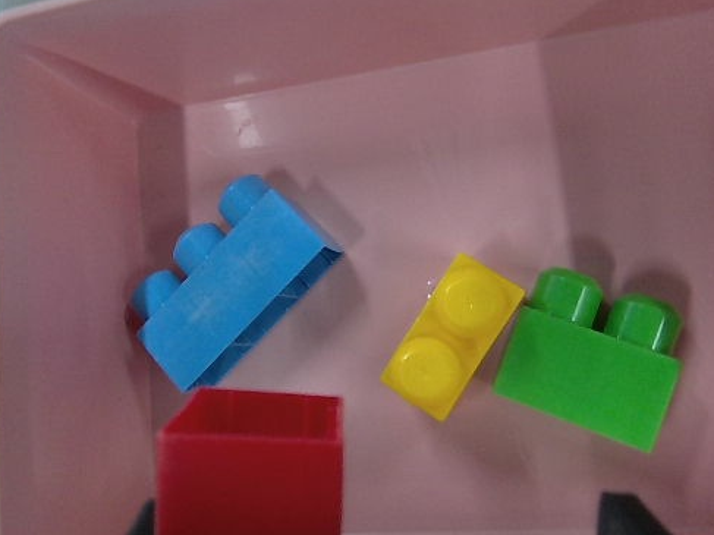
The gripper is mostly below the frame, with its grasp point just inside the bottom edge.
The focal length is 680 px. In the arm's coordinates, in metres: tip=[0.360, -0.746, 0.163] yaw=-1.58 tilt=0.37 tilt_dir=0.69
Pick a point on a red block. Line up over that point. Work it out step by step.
Red block: at (247, 500)
Where the gripper would land: (386, 512)
Gap right in the picture ≈ -0.015 m
Gap up in the picture ≈ 0.011 m
Picture right, in the arm's axes = (cos(yaw), sin(yaw)) = (cos(-1.58), sin(-1.58)) = (-0.009, -1.000)
Picture up, in the arm's axes = (-sin(yaw), cos(yaw)) = (1.000, -0.009)
Move = gap right × picture right + gap up × picture up = -0.015 × (-0.009, -1.000) + 0.011 × (1.000, -0.009) = (0.011, 0.015) m
New position = tip + move = (0.360, -0.746) + (0.011, 0.015) = (0.371, -0.731) m
Length of the move = √(0.011² + 0.015²) = 0.019 m
Lined up before the move (within 0.02 m)? 0.019 < 0.02, so yes
